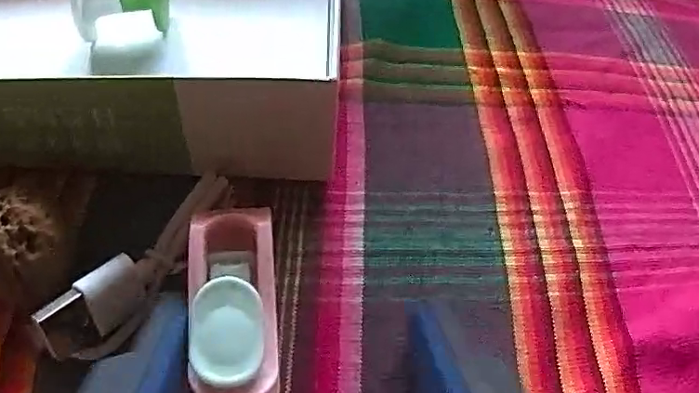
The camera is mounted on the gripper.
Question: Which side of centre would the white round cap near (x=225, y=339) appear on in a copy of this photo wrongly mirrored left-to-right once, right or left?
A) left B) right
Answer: B

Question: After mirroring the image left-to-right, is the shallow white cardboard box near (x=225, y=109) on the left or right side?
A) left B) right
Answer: B

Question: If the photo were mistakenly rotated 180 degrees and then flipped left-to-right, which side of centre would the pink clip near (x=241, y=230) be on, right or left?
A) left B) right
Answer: A

